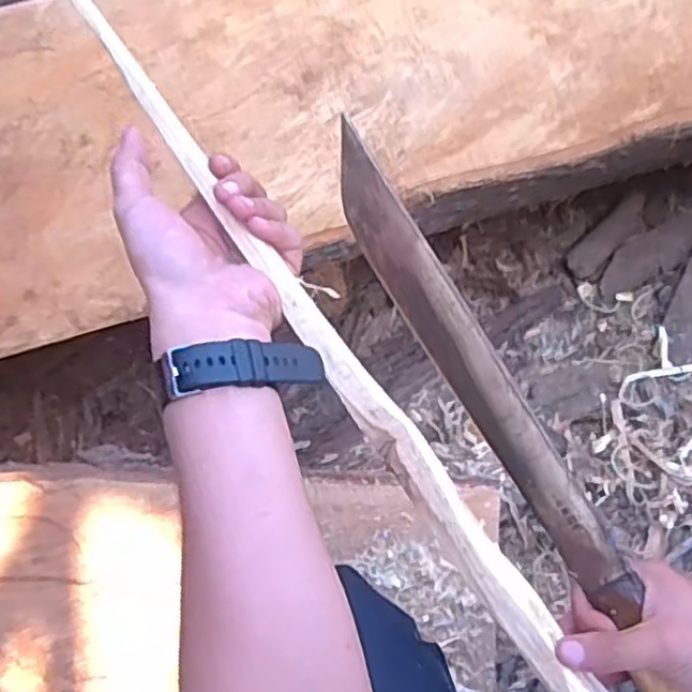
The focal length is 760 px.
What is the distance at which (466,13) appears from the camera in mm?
755

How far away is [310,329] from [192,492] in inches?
4.31

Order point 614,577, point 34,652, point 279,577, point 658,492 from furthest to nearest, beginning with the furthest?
point 658,492, point 34,652, point 614,577, point 279,577

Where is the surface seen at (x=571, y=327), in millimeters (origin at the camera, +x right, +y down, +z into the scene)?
(308, -24, 999)

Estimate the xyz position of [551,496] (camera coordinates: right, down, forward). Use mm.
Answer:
(118, 87, 415)

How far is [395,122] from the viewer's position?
2.520 feet

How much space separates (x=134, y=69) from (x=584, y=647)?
405 millimetres

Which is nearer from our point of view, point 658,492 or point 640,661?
point 640,661

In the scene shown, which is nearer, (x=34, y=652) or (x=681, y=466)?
(x=34, y=652)

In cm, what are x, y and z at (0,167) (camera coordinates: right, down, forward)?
(-29.9, -15.2, 75.9)

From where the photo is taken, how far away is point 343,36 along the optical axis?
2.470ft

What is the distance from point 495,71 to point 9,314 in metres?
0.521

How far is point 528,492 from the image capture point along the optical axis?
0.425 meters

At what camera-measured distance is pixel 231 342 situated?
396mm

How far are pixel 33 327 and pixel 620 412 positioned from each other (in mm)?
669

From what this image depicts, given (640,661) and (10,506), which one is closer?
(640,661)

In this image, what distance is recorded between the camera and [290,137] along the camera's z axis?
76.9 cm

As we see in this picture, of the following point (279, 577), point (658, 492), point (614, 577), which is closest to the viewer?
point (279, 577)

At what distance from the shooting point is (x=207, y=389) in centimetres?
38.9

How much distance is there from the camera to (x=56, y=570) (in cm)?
75.9

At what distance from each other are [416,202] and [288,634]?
540 mm

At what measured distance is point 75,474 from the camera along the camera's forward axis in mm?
777

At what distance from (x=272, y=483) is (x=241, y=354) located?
68mm
